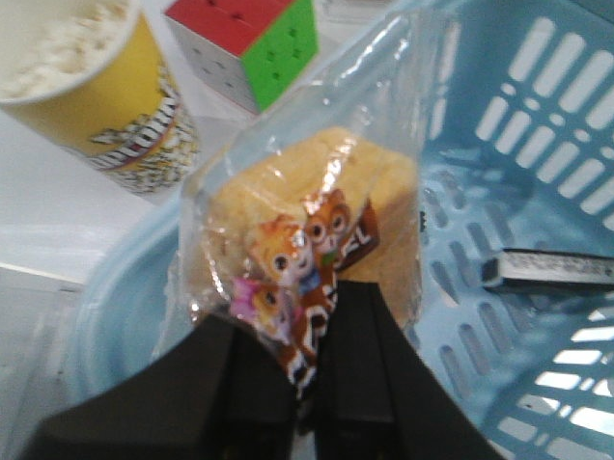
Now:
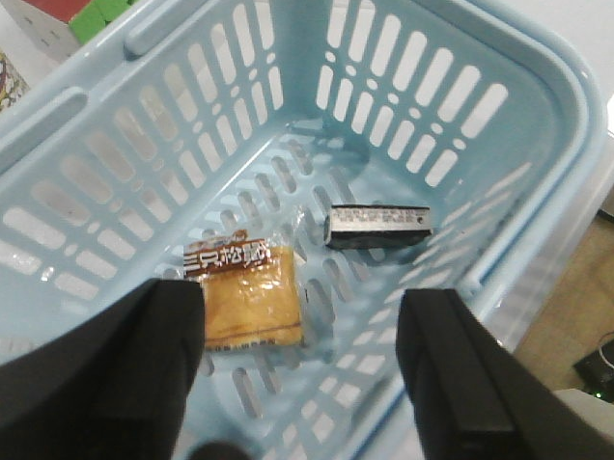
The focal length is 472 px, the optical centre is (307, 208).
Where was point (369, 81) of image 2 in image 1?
[554, 116]
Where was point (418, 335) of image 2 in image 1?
on the gripper
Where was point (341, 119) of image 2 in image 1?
[504, 151]
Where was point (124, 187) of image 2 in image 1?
hidden
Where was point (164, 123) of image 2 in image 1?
hidden
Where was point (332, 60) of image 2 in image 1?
[510, 93]
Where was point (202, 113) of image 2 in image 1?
hidden
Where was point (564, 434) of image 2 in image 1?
on the gripper
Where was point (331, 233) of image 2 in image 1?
[502, 279]
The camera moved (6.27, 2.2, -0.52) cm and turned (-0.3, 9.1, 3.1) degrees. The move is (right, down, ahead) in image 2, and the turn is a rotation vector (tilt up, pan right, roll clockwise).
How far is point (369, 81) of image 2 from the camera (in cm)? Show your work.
Match in image 1: (554, 116)
Lens distortion: small
Without the rotation = (554, 116) rotated by (0.3, -9.1, -3.1) degrees = (460, 109)
Shift in x = 460 - 369 = 91 px
Pixels from centre = 460 - 307 = 153 px
Depth = (focal length × move right - pixels from centre × move ahead) / shift = (472 × 6.27 - 153 × (-0.52)) / 91 = (2959.44 - (-79.56)) / 91 = 3039 / 91 = 33.4 cm
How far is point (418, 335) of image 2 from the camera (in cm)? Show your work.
Match in image 1: it moves with the camera, so can't triangulate
Estimated depth ≈ 9.7 cm
